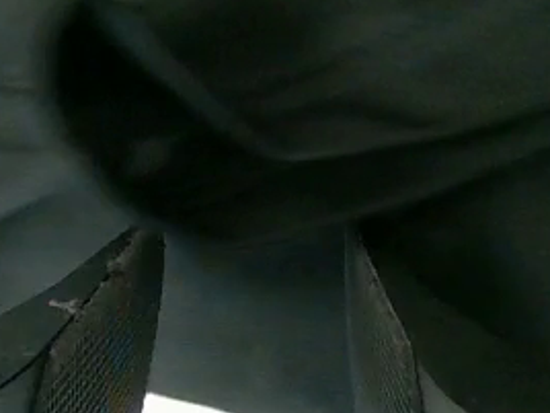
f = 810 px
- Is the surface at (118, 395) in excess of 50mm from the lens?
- yes
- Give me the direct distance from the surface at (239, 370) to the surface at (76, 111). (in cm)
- ~6.5cm
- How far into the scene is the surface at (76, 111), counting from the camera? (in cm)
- ~16.0cm
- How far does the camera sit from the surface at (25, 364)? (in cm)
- ~8.4cm
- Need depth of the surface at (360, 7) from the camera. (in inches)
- ~5.3in
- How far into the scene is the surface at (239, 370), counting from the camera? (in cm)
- ~17.7cm
